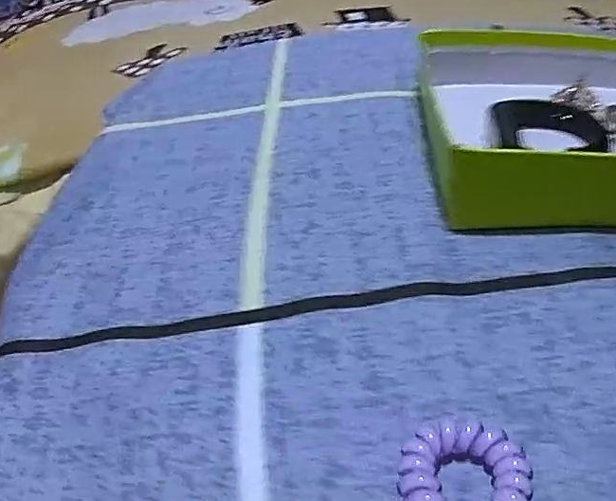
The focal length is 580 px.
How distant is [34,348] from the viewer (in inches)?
7.42

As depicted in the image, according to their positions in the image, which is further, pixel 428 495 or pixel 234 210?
pixel 234 210

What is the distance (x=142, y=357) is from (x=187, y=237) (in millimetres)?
63

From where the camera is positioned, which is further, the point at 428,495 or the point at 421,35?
the point at 421,35

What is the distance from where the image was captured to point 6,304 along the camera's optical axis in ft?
0.702

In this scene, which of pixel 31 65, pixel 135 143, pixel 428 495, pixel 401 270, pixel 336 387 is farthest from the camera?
pixel 31 65

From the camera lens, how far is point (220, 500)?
0.442 ft

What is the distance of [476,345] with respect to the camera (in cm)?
16.4

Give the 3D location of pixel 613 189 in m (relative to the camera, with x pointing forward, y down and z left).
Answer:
(0.191, -0.026, -0.108)

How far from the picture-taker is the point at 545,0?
76.3cm

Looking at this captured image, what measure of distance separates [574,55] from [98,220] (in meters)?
0.267

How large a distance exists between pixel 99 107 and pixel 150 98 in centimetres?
21.9

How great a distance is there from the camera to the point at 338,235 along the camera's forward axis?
0.706ft

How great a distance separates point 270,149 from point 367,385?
0.153m

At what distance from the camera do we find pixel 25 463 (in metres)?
0.150

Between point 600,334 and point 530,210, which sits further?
point 530,210

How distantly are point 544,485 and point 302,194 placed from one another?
0.153 meters

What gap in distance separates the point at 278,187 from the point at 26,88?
1.932 ft

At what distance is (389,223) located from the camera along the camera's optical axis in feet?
0.716

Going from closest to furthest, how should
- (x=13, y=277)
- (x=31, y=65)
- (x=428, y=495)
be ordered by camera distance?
1. (x=428, y=495)
2. (x=13, y=277)
3. (x=31, y=65)

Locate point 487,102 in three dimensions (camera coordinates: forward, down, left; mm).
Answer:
(300, -82, -92)

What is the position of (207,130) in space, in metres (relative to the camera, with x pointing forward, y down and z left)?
(0.306, -0.064, 0.056)

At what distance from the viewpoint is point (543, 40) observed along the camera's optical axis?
0.303 metres
